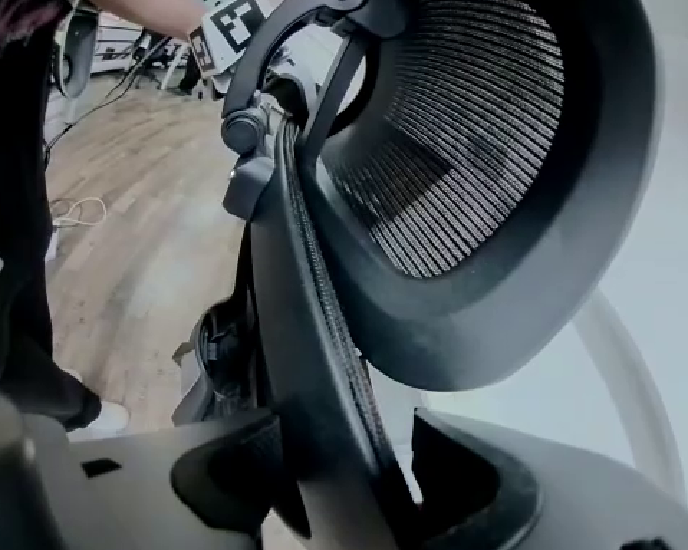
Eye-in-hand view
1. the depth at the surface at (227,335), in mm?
Somewhere near 360 mm.
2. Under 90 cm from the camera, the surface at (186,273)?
no
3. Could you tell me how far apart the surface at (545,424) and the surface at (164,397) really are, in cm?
Roughly 169.5 cm.
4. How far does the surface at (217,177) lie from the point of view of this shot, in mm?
The surface at (217,177) sits about 1851 mm away.
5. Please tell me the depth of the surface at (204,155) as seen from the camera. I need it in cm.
It's 191.6 cm away.
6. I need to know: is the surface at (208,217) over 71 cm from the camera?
yes
